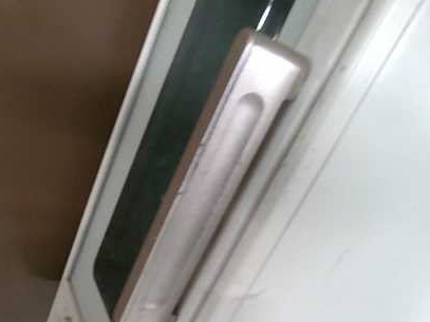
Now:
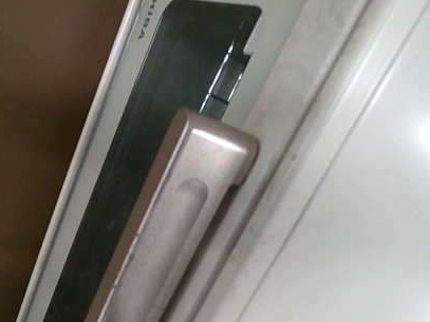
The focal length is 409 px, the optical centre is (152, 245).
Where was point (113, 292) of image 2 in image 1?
[178, 198]
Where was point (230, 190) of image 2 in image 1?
[284, 105]
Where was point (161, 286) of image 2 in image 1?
[219, 195]
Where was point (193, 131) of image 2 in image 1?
[254, 47]
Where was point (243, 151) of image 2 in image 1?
[296, 68]
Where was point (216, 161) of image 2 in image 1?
[272, 76]
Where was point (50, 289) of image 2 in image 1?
[100, 231]
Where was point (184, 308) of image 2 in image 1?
[239, 215]
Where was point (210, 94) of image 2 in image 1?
[262, 26]
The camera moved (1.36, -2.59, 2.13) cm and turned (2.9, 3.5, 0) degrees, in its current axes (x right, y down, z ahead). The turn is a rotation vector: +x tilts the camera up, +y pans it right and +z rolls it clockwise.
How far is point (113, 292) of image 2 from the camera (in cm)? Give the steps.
Same point in image 1: (178, 198)
Lens distortion: small
With the camera's turn undone = (178, 198) rotated by (-2.9, -3.5, 0) degrees = (153, 219)
Shift in y = 219 - 292 = -73 px
Pixels from centre = 219 - 245 = -26 px
Depth = (focal length × move down - pixels from centre × move ahead) / shift = (409 × (-2.59) - (-26) × 2.13) / (-73) = (-1059.31 - (-55.38)) / (-73) = -1003.93 / (-73) = 13.8 cm
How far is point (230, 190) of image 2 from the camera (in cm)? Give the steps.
Same point in image 1: (284, 105)
Lens distortion: small
With the camera's turn undone = (284, 105) rotated by (-2.9, -3.5, 0) degrees = (255, 130)
Shift in y = 130 - 190 = -60 px
Pixels from centre = 130 - 245 = -115 px
Depth = (focal length × move down - pixels from centre × move ahead) / shift = (409 × (-2.59) - (-115) × 2.13) / (-60) = (-1059.31 - (-244.95)) / (-60) = -814.36 / (-60) = 13.6 cm
